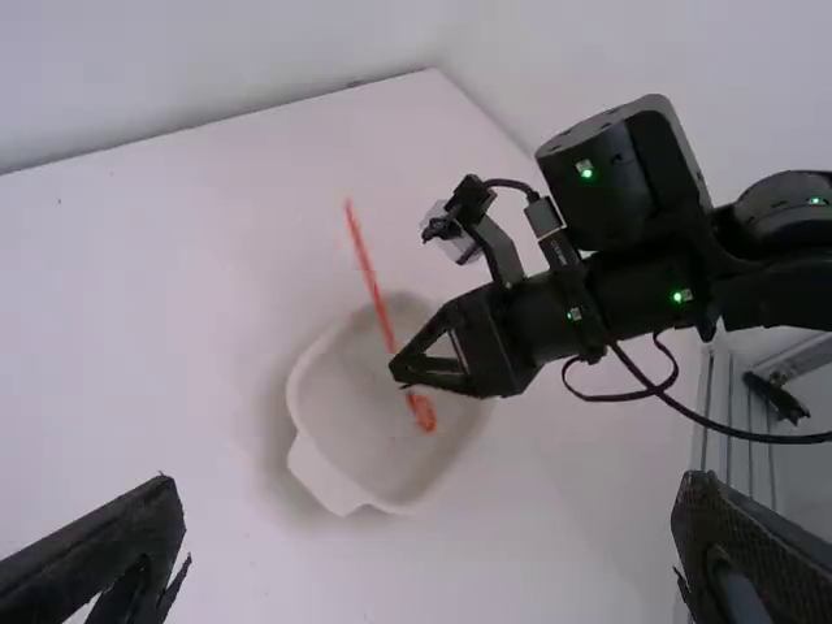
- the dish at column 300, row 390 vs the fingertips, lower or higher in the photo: higher
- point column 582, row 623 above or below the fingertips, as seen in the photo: below
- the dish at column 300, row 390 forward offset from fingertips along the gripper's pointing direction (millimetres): 245
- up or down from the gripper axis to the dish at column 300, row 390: down
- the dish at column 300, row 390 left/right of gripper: left
